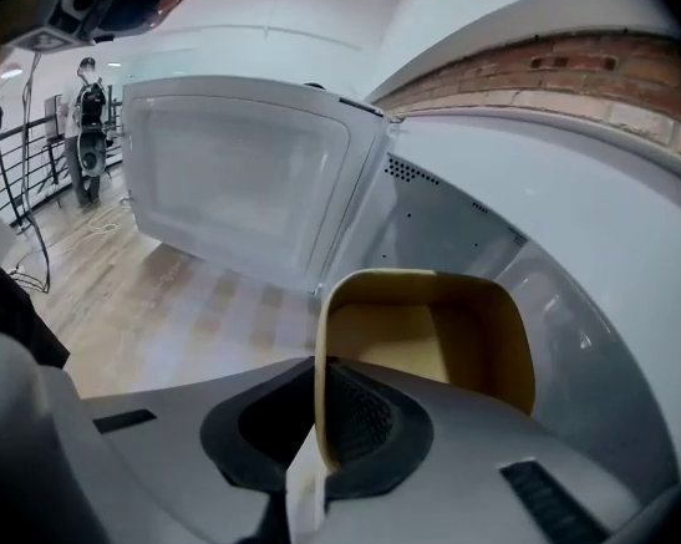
depth at the door @ (245, 174) - 171 millimeters
the container @ (431, 344) vs point (219, 276) closest - the container @ (431, 344)
point (194, 255) camera distance - 251 millimeters
point (371, 168) depth from viewpoint - 158 millimeters
point (364, 194) camera range - 177 millimeters
